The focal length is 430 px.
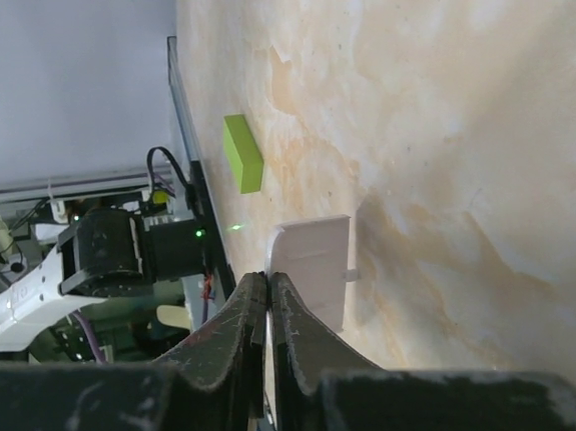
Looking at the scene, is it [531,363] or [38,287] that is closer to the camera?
[531,363]

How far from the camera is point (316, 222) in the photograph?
0.15 metres

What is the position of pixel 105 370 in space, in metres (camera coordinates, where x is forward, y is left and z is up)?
(0.033, 0.014, -0.012)

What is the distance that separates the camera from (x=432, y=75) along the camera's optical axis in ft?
0.36

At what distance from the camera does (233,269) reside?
415 millimetres

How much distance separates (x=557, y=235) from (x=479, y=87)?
0.04m

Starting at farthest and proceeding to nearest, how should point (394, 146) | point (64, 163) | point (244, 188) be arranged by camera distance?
point (64, 163) > point (244, 188) > point (394, 146)

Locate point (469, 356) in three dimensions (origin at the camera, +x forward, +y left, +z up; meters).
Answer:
(0.113, -0.047, -0.037)

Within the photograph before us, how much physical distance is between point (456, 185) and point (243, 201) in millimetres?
236

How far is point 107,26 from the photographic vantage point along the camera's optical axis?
560 millimetres

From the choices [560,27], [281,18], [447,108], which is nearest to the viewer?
[560,27]

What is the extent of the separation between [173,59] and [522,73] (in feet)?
1.88

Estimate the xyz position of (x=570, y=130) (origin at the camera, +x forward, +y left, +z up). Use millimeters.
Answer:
(78, -50, 15)

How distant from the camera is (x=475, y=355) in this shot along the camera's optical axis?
4.35 inches

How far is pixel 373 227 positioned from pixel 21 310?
0.47 meters

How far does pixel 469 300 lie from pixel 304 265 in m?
0.06

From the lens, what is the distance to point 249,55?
256mm

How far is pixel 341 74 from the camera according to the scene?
154mm

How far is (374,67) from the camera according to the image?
0.13m

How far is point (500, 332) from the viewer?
0.10 m

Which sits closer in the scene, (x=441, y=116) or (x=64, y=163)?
(x=441, y=116)

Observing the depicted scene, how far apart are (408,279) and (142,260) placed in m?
0.35

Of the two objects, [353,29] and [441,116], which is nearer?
[441,116]
